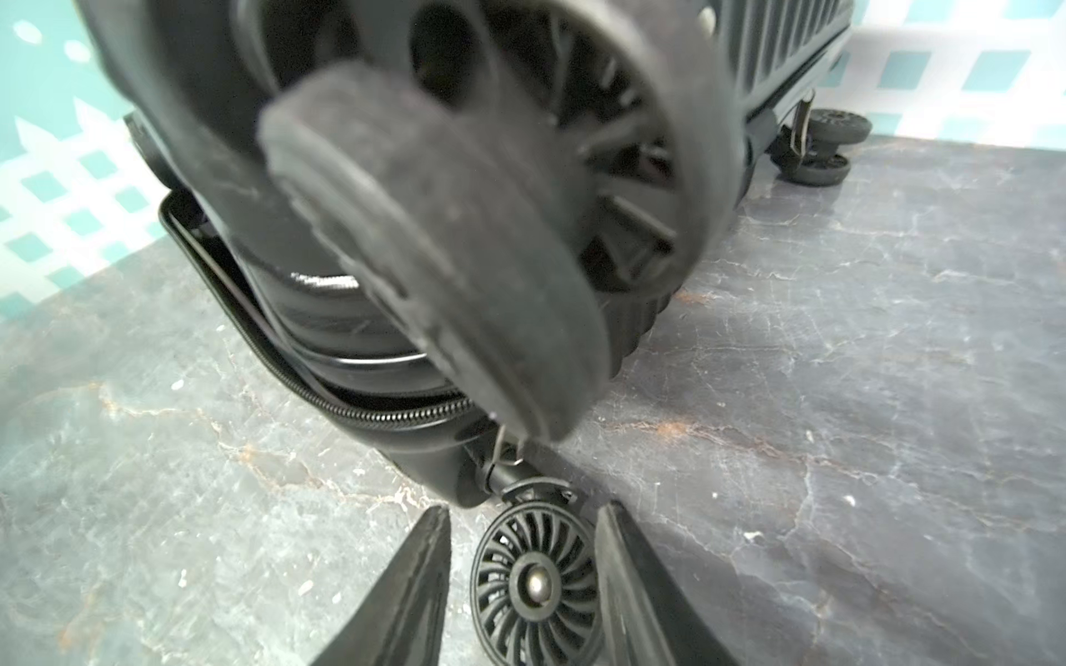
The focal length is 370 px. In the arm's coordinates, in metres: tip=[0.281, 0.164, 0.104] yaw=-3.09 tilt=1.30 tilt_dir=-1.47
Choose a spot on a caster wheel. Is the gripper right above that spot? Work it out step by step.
Caster wheel: pixel (838, 128)
Spot straight below the gripper: (567, 627)
Error right in the picture ≈ 0.258 m
Error up in the picture ≈ 0.302 m
Picture right, in the arm's axes = (cos(yaw), sin(yaw)) = (cos(-3.09), sin(-3.09)) = (-0.999, -0.052)
Picture up, in the arm's axes = (-sin(yaw), cos(yaw)) = (0.052, -0.999)
Move = error right × picture right + error up × picture up = 0.258 × (-0.999, -0.052) + 0.302 × (0.052, -0.999) = (-0.242, -0.315) m
New position = tip + move = (0.281, 0.164) + (-0.242, -0.315) = (0.039, -0.151) m
Distance to move = √((-0.242)² + (-0.315)²) = 0.397 m
Lined up (within 0.02 m)? 0.397 ≥ 0.02, so no
